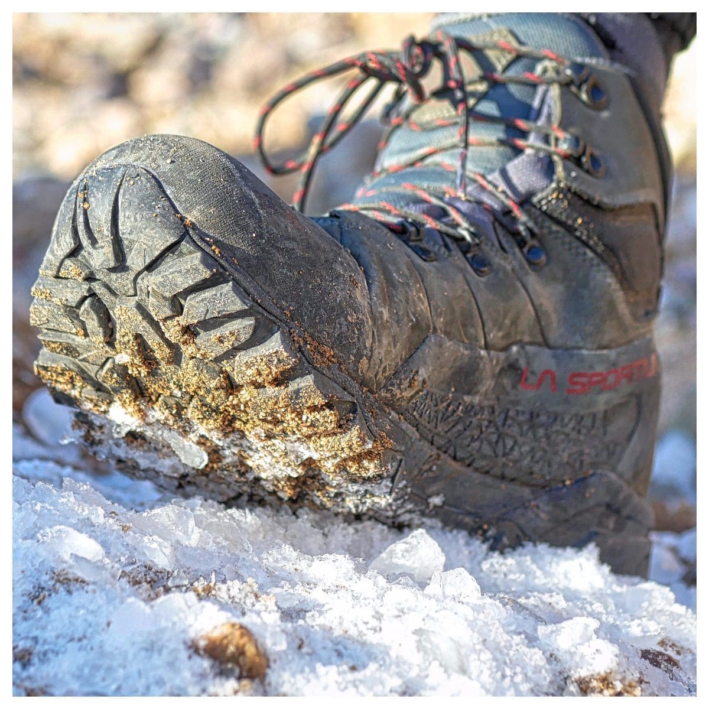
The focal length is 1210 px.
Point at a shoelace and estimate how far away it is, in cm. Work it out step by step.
Location: (412, 84)
Edge pixels: (259, 127), (602, 101)
Size in the image = √((602 − 259)² + (127 − 101)²) = 344 px
Actual size ≈ 13.7 cm
Depth = focal length × actual size / size in the image = 1210 × 13.7 / 344 = 48.2 cm
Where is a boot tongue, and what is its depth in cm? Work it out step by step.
Location: (489, 104)
Edge pixels: (355, 202), (561, 15)
Size in the image = √((561 − 355)² + (202 − 15)²) = 278 px
Actual size ≈ 11.3 cm
Depth = focal length × actual size / size in the image = 1210 × 11.3 / 278 = 49.2 cm
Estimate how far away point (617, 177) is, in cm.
47.9
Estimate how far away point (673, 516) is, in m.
0.639
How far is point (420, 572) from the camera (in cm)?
39.6
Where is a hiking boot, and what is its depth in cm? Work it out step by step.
Location: (389, 299)
Edge pixels: (40, 354), (662, 256)
Size in the image = √((662 − 40)² + (354 − 256)²) = 630 px
Actual size ≈ 22.1 cm
Depth = focal length × actual size / size in the image = 1210 × 22.1 / 630 = 42.4 cm
